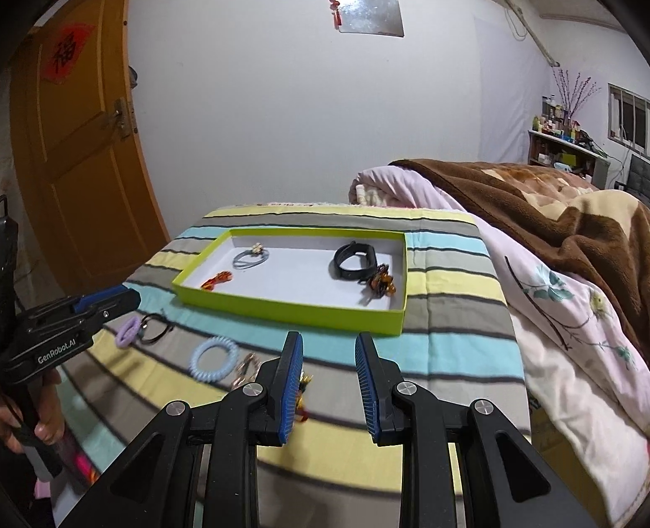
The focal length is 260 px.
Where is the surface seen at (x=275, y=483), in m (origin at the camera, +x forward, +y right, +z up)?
(0.129, -0.035, -0.153)

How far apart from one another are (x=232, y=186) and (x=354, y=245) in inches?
45.98

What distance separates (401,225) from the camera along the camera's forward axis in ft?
1.367

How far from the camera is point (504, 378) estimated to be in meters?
0.170

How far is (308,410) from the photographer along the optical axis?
0.593 ft

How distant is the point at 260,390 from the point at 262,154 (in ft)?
4.474

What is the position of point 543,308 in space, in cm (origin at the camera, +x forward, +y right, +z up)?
(30.1, 35.4, -6.6)

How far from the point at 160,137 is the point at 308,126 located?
31.63 inches

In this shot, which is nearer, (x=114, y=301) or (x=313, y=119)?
(x=114, y=301)

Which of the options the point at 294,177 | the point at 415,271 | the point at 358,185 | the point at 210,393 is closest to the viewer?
the point at 210,393

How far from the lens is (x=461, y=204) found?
57.0cm

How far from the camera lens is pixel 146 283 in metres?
0.352

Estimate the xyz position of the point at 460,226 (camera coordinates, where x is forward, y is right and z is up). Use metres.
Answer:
(0.398, 0.234, 0.067)

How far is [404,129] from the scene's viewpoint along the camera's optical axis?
133.1 centimetres

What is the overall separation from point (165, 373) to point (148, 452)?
215mm

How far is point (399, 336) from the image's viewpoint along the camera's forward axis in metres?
0.233

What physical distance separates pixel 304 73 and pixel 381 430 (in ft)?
4.715

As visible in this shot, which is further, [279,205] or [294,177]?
[294,177]

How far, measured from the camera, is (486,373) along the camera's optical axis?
0.179 metres

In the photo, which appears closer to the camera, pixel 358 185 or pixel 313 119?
pixel 358 185

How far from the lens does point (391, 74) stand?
113.1 cm

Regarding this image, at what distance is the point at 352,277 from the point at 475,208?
1.458 feet

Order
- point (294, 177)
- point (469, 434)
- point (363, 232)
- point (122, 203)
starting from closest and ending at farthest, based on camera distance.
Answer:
1. point (469, 434)
2. point (363, 232)
3. point (122, 203)
4. point (294, 177)
